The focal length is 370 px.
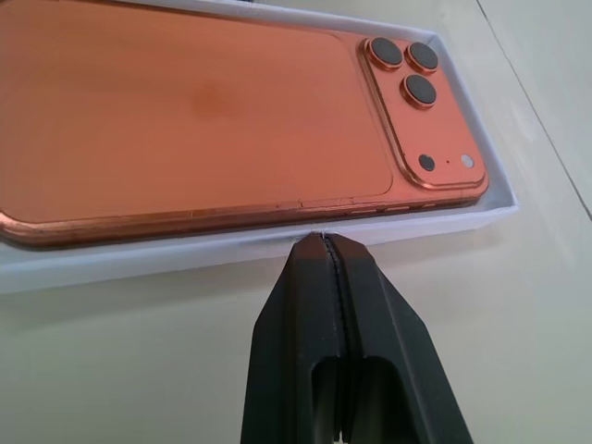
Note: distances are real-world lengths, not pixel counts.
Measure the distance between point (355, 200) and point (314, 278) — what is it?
0.160ft

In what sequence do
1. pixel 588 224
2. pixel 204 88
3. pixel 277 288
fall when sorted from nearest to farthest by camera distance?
pixel 277 288
pixel 204 88
pixel 588 224

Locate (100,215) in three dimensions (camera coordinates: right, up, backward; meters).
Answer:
(-0.046, 0.001, -0.087)

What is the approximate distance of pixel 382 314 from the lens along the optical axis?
0.064 m

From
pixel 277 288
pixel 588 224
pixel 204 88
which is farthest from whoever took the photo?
pixel 588 224

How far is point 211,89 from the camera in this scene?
111mm

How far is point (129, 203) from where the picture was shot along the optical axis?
90mm

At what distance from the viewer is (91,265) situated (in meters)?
0.088

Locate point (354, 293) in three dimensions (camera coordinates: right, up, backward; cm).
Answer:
(1.2, -1.3, -6.7)

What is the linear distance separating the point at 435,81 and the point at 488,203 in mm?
54

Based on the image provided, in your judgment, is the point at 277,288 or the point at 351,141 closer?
the point at 277,288

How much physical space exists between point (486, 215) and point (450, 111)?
4.3cm

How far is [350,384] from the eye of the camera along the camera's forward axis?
0.061m

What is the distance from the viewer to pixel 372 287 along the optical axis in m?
0.070

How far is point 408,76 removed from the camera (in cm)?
13.7

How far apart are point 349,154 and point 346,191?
0.016 metres

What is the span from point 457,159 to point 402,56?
54 mm

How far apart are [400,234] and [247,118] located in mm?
62

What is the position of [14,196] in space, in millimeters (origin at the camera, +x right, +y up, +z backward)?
(-62, 6, -80)

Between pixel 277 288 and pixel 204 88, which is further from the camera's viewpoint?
pixel 204 88

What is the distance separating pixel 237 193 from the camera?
9.9 centimetres

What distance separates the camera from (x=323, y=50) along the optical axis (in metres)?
0.139

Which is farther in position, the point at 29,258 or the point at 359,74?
the point at 359,74
